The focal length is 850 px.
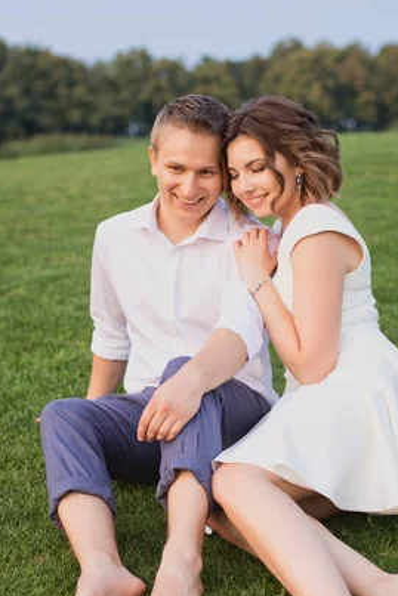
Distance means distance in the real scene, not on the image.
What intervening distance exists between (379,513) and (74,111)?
64259 millimetres

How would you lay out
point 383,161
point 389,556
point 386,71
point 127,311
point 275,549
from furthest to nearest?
point 386,71, point 383,161, point 127,311, point 389,556, point 275,549

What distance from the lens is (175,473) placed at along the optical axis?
119 inches

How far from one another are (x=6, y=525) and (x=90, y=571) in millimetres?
875

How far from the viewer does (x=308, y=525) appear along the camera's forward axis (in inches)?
107

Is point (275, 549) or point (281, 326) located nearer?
point (275, 549)

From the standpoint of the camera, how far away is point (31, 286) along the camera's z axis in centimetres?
858

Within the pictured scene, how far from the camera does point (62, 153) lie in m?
34.1

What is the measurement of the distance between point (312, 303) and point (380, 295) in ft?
14.4

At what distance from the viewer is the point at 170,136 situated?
3.59 meters

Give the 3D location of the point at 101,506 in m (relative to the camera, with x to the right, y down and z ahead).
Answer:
(-0.35, 0.74, 2.99)

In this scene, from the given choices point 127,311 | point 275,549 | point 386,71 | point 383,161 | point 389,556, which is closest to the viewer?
point 275,549

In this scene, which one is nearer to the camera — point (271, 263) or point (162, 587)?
point (162, 587)

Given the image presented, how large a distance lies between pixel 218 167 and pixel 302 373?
0.98 meters

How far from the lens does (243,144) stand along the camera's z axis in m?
3.51

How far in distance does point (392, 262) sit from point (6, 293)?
12.8 feet

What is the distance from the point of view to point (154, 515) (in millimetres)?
3615

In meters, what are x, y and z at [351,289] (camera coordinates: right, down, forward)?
(0.63, -0.04, 3.53)

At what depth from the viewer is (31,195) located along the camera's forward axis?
52.2ft

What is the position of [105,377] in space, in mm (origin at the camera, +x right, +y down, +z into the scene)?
(-462, 396, 4192)

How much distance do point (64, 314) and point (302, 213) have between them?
14.2 ft

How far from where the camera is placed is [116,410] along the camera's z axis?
3.43 m

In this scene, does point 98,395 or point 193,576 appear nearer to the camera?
point 193,576
